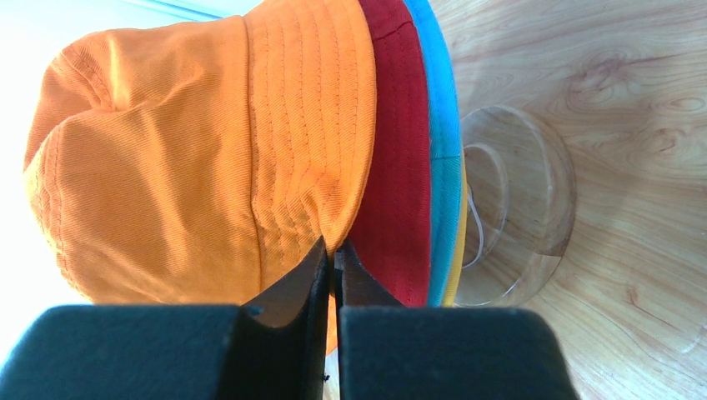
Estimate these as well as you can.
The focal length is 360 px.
Operator: What's the depth of the spot at pixel (658, 177) in this frame? Measure in centimeters. No need to be exact. Just the number.
Robot: 17
Operator: Give an estimate of the distance between the spot at pixel (658, 177) and the spot at pixel (489, 262). Measure in centimeters. No need to be exact. Just the number.
Robot: 11
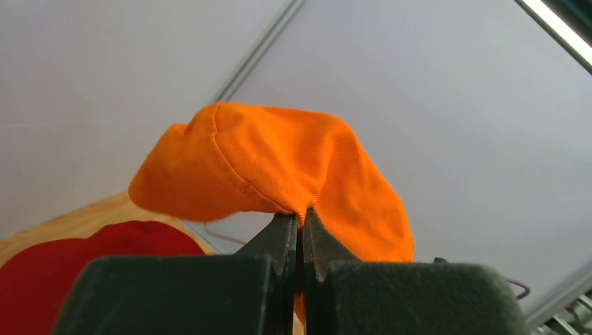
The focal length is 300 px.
Operator: What's the depth of the spot at pixel (319, 97) in this frame? Measure in centimeters. No need to be exact. Just the number.
Robot: 77
Operator: Give an estimate of the distance between the spot at pixel (238, 130) and the spot at pixel (491, 249). Measure in centimeters. No need to be exact. Just the number.
Robot: 86
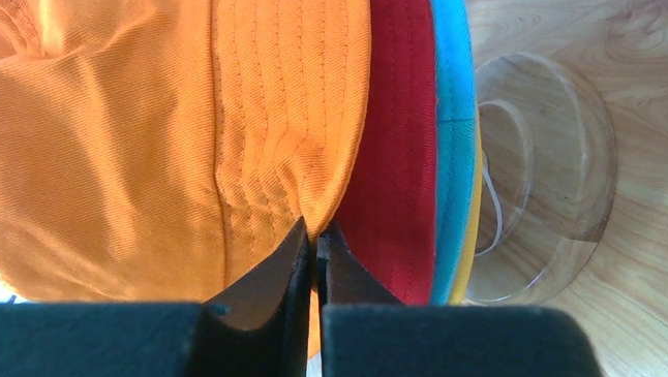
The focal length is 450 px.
Operator: What's the depth of the spot at pixel (400, 44) in this frame? Measure in centimeters. No need to be exact. Just the number.
Robot: 14
Operator: Give an estimate of the distance between the spot at pixel (478, 278) and the spot at pixel (253, 225). Measure in centimeters. No need to be exact. Just the number.
Robot: 17
